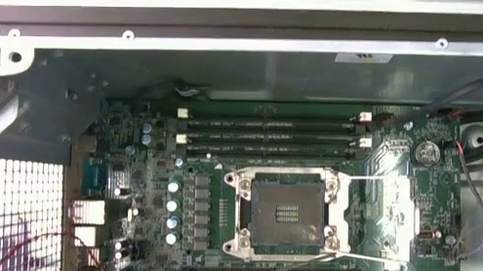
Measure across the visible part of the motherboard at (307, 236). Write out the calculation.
Physical size: about 28.4 cm
Opposite edges: (109, 235), (457, 237)
Size in the image = sqrt((457 - 109)^2 + (237 - 235)^2) = 348 px
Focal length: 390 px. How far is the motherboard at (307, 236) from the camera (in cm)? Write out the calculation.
Distance = focal length * physical size / size in the image = 390 * 28.4 / 348 = 31.8 cm
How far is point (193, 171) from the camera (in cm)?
31.3
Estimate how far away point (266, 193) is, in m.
0.312
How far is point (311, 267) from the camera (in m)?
0.312
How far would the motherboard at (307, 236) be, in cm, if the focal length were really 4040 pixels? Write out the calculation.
Distance = focal length * physical size / size in the image = 4040 * 28.4 / 348 = 329.7 cm
